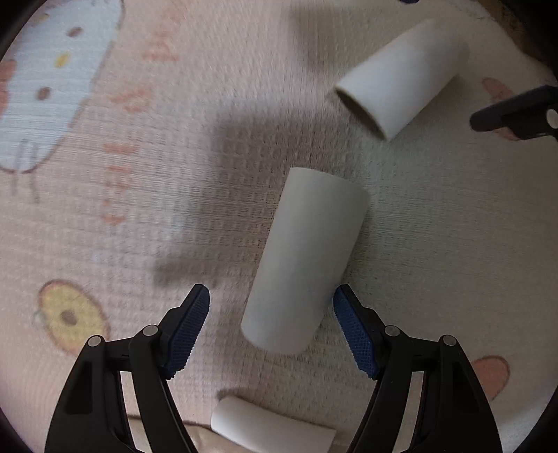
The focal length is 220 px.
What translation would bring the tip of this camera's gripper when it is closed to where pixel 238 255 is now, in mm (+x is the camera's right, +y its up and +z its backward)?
(-24, 20, -5)

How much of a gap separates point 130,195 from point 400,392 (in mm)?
158

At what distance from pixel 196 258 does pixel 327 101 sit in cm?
13.8

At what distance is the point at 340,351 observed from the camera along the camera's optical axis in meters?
0.12

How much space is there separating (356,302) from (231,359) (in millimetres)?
112

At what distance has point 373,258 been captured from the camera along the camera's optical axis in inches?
4.62

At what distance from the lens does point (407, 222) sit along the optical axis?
0.349ft

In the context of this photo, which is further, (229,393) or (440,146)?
(229,393)

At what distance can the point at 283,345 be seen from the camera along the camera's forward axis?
0.343 ft

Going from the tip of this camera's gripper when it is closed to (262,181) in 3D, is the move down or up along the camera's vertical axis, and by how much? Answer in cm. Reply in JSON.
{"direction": "up", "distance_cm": 6.6}

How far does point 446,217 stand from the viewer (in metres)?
0.09

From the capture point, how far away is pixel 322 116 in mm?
128

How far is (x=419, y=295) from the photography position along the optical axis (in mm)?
100

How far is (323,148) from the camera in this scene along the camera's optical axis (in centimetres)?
13.1

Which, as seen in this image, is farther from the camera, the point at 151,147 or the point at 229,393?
the point at 229,393

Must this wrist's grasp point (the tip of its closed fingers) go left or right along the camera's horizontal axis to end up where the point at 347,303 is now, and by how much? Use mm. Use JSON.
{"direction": "right", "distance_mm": 34}

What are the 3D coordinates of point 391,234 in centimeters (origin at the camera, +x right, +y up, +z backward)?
(6.7, -0.2, -11.1)

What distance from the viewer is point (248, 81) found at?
11.9 centimetres

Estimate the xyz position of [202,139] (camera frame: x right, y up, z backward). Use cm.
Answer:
(-4.6, 5.7, -11.9)

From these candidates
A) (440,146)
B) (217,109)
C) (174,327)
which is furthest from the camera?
(217,109)

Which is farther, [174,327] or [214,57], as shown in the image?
[214,57]

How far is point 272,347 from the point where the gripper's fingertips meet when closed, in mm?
38

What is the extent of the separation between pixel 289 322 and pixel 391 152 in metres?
0.11

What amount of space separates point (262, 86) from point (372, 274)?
0.464 ft

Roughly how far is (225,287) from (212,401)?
0.12 metres

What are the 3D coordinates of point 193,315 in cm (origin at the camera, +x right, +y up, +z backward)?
(-3.8, -3.9, -8.8)

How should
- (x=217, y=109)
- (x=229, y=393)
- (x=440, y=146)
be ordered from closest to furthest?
(x=440, y=146) → (x=217, y=109) → (x=229, y=393)
